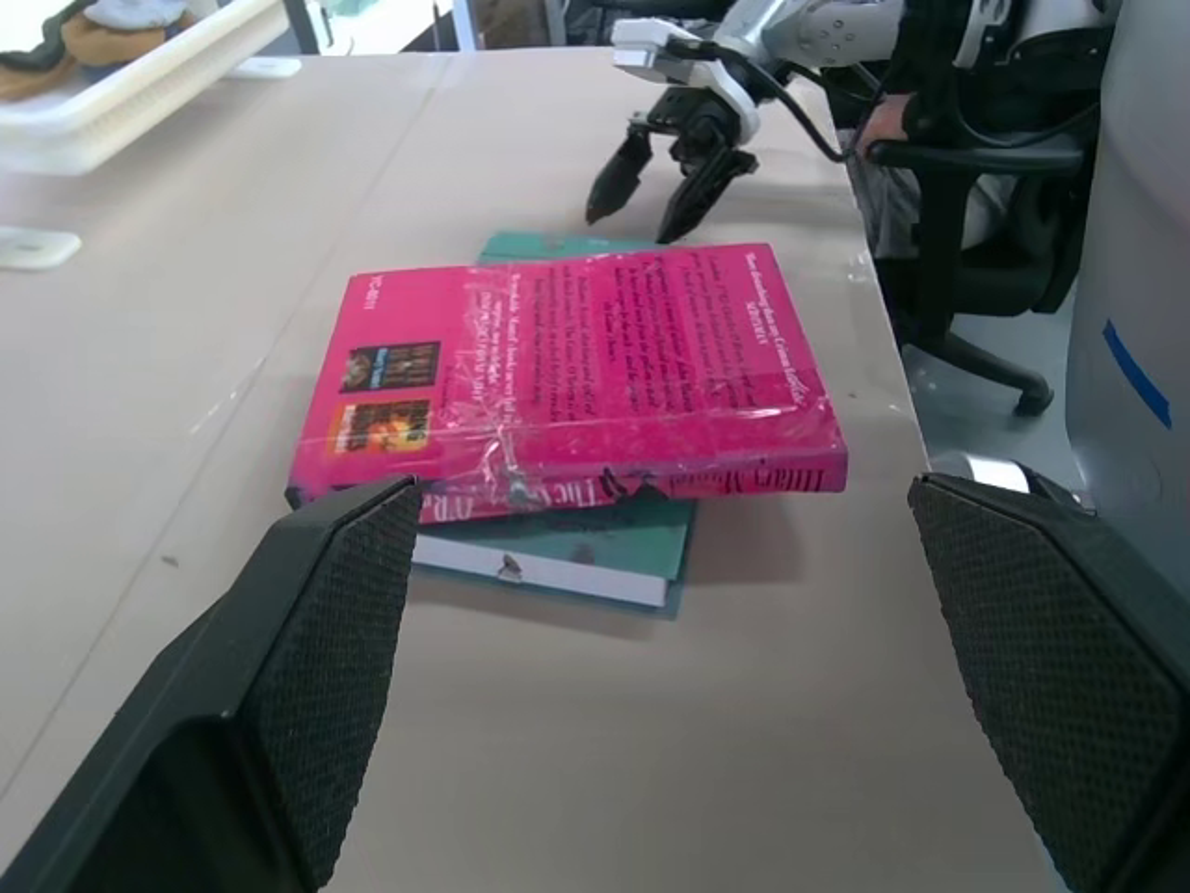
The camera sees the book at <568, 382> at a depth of 12.3 inches.
